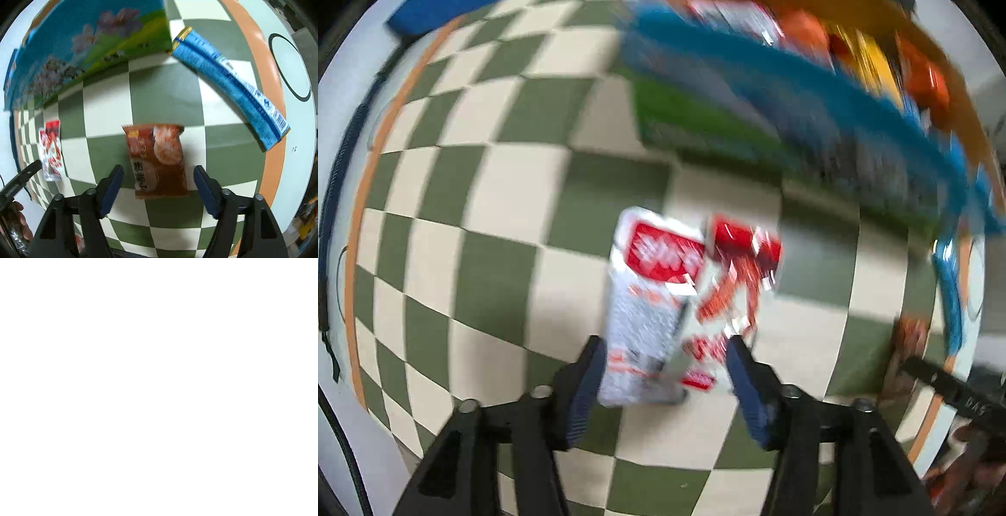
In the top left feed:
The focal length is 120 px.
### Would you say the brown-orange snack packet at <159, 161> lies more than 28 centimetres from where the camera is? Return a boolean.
false

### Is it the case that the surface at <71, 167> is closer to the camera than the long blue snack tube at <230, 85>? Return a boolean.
false

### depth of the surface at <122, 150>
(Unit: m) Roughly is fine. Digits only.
0.14

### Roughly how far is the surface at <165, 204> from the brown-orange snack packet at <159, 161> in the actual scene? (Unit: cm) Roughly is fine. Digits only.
7

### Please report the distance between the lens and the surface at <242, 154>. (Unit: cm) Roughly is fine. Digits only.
11

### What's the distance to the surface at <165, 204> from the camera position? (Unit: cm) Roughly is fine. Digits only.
14

